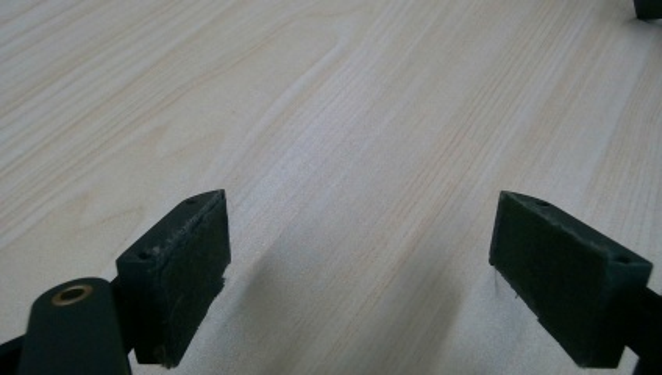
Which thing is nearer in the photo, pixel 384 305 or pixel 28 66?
pixel 384 305

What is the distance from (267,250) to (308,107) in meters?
0.065

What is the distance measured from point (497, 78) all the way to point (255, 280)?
139mm

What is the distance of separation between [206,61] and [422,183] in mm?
113

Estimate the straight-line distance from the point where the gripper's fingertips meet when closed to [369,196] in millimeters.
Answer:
18

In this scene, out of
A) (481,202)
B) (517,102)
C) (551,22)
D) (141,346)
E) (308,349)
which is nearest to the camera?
(141,346)

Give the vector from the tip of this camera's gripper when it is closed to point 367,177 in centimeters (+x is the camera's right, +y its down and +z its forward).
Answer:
(0.5, -1.2, 2.0)

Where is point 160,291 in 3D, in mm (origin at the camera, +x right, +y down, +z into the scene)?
(-32, 20, 64)

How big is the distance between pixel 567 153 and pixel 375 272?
9.6cm

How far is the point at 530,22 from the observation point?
0.174m

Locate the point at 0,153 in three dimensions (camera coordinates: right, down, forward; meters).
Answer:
(-0.133, -0.014, 0.136)

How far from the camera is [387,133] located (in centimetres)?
14.3

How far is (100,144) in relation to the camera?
0.138 meters

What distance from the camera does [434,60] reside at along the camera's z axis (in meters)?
0.162

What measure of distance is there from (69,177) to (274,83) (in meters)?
0.091

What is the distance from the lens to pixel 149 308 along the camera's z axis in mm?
64

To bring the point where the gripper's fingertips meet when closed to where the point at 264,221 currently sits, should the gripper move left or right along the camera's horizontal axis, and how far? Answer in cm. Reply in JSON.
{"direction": "left", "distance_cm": 3.4}

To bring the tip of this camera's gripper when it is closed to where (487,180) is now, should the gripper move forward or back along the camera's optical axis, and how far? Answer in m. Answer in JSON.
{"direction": "forward", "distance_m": 0.020}

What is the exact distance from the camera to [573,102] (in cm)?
15.2

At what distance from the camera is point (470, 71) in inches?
6.26

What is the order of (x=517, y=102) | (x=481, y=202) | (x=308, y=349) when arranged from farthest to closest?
(x=517, y=102) > (x=481, y=202) > (x=308, y=349)

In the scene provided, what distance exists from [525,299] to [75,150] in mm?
167

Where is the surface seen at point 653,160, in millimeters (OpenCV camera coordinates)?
(133, -11, 139)

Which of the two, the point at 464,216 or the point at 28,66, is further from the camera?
the point at 28,66

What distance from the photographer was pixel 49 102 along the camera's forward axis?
147 millimetres

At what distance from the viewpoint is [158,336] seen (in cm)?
6.6
